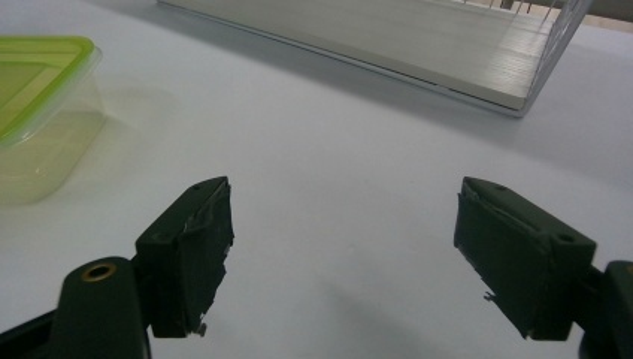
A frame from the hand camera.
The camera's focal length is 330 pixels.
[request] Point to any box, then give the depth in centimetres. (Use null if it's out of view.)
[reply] (41, 112), 16.0 centimeters
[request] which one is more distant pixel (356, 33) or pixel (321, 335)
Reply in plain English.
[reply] Given pixel (356, 33) and pixel (321, 335), the farther one from the lens is pixel (356, 33).
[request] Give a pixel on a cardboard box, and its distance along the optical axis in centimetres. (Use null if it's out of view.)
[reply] null
